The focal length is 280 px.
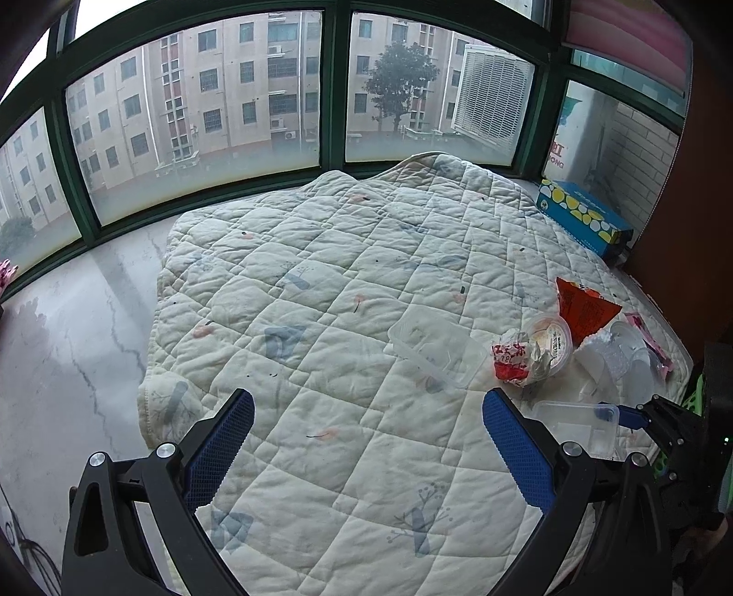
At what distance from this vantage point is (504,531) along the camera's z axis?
0.521 feet

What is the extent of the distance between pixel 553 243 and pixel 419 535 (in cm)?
52.5

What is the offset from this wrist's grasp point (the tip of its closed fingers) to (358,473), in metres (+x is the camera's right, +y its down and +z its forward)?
(-0.005, 0.093, 0.067)

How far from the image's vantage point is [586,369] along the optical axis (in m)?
0.249

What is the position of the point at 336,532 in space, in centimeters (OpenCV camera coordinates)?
(-2.2, 16.4, 16.3)

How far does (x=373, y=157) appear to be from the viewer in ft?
1.970

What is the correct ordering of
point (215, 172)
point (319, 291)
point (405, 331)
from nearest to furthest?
point (405, 331), point (319, 291), point (215, 172)

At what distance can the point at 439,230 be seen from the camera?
437mm

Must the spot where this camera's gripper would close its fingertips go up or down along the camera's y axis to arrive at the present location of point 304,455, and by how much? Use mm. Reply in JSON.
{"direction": "down", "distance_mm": 81}

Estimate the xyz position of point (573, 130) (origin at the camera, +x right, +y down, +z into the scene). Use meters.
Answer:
(0.765, -0.668, 0.658)

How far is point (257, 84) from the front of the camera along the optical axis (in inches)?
15.09

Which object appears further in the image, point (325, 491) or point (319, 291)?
point (319, 291)

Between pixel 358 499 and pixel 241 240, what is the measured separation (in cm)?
37.4

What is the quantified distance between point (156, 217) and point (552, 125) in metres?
1.094

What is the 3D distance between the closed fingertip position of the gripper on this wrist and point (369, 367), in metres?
0.135

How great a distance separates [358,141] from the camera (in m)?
0.554

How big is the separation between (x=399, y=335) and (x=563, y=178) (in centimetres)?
103.8

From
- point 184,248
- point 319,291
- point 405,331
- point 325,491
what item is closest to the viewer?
point 325,491

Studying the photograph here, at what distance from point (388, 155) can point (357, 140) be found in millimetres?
93

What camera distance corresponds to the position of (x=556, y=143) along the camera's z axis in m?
0.756

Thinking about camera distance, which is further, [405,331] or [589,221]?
[589,221]

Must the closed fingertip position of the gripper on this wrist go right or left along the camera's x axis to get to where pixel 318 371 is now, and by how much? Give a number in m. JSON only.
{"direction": "left", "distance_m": 0.044}

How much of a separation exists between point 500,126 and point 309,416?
0.864 metres

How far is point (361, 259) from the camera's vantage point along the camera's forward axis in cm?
37.3

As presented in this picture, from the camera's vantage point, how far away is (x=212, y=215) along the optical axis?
44.2 centimetres

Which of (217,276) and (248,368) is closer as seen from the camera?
(248,368)

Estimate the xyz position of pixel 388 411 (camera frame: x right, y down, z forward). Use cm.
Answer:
(2.0, 8.6, 23.6)
